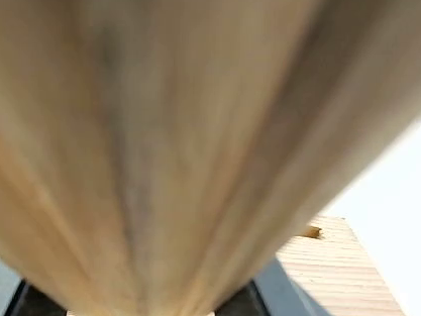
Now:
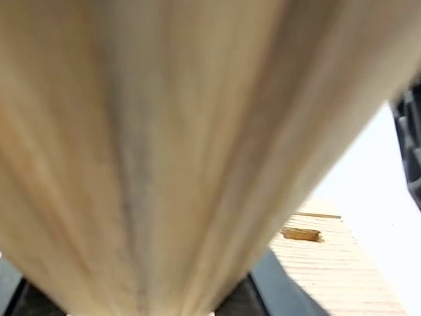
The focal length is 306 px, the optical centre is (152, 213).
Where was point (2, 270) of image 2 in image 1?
on the gripper
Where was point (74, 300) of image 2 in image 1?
on the gripper
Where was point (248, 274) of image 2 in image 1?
on the gripper
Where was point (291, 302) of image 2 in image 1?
on the gripper
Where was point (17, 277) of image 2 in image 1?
on the gripper
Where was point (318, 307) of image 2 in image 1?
on the gripper
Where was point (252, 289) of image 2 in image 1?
on the gripper
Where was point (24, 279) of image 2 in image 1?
on the gripper
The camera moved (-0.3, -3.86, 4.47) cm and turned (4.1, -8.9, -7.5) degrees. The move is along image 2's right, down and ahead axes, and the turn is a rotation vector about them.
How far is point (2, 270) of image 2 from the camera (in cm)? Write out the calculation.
In image 1: it moves with the camera, so can't triangulate
Depth by eye ~ 6.8 cm
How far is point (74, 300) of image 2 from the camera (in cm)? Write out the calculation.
In image 1: it moves with the camera, so can't triangulate
Depth by eye ~ 7.1 cm
